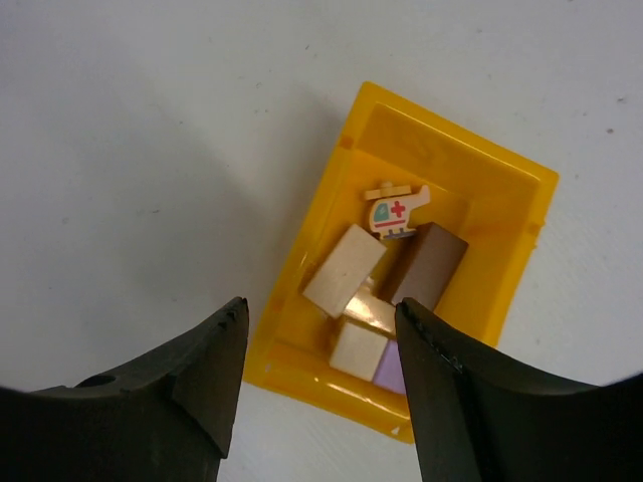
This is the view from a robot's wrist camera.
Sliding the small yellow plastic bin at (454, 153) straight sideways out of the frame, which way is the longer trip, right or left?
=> left
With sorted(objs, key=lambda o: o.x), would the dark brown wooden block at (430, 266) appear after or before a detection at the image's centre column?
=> after
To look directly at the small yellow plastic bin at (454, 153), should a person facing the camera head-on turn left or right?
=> left
